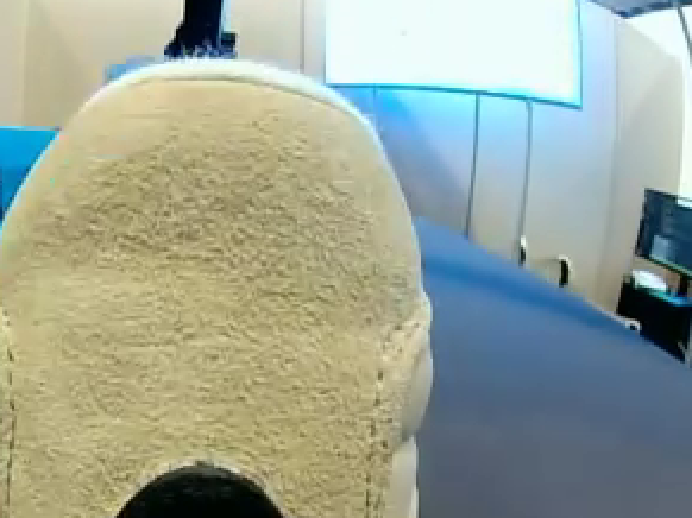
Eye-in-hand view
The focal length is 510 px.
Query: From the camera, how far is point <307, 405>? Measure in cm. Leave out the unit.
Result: 6.2
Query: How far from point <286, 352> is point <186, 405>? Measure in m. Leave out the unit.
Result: 0.014
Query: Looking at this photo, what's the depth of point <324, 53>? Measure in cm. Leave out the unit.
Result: 204.0
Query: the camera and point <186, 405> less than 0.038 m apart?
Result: No.
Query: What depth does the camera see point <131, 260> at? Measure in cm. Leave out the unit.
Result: 5.8
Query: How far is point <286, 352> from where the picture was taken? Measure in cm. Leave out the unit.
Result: 6.2
